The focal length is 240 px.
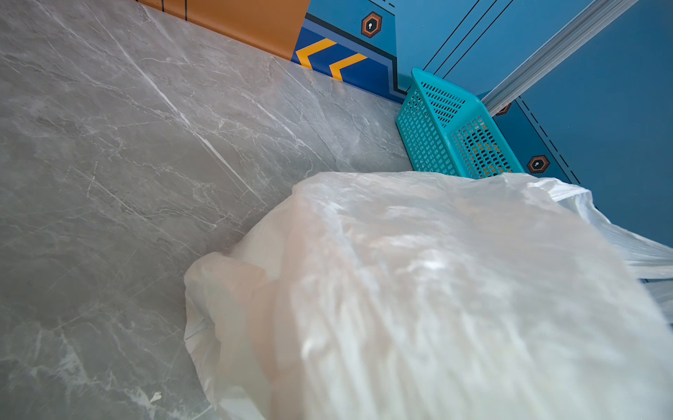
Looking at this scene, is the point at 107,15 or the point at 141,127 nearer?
the point at 141,127

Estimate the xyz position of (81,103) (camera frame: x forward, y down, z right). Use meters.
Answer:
(0.272, -0.112, -0.288)

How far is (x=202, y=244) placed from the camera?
0.873 ft

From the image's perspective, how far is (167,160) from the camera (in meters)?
0.290

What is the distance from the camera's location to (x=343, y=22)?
0.482m

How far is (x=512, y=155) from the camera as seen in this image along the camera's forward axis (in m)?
0.546

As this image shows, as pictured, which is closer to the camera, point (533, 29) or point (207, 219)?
point (207, 219)

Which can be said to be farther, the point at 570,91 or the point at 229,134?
the point at 570,91

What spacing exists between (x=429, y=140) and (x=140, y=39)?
0.505m

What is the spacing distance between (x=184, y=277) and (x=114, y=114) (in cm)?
22.1

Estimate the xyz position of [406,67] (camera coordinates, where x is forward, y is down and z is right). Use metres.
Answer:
(0.588, -0.325, 0.191)

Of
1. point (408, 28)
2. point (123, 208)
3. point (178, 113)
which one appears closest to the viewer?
point (123, 208)

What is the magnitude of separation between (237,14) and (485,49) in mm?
568

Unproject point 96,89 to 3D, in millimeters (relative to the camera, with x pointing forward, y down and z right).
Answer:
(288, -135, -286)

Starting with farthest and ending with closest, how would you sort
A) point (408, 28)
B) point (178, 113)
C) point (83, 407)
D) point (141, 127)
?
point (408, 28) → point (178, 113) → point (141, 127) → point (83, 407)

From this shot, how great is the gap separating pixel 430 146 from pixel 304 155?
0.254 meters

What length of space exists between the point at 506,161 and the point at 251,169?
57.5 centimetres

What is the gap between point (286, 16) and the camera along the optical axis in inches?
18.01

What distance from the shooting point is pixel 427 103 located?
45.7 cm

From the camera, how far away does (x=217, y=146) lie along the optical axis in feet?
1.083

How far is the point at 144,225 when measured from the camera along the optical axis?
9.79 inches

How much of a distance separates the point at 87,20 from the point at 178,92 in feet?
0.476

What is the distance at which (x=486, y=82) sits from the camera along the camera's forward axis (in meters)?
0.656
